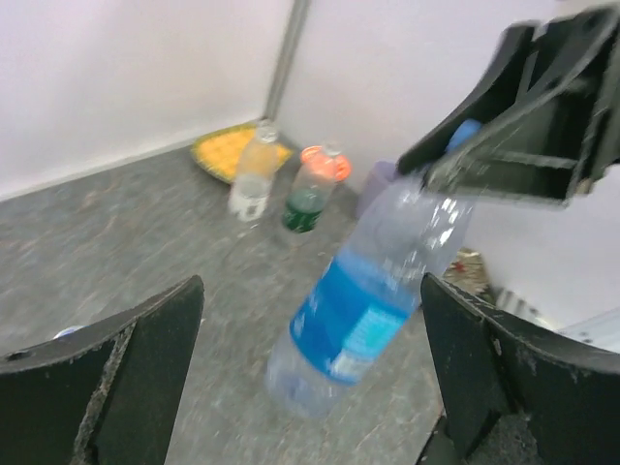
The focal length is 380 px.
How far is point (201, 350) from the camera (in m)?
0.53
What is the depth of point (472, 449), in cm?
10.1
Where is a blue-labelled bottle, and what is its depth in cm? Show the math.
Pixel: (408, 236)
Edges: (327, 266), (403, 323)
Span in pixels = √((403 - 327)² + (323 - 266)²) = 95 px
True span ≈ 6.0 cm
Distance = focal length · true span / span in pixels = 380 · 6.0 / 95 = 24.0 cm
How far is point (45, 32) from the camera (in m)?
0.51
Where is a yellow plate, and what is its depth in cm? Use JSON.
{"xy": [216, 150], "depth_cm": 81.3}
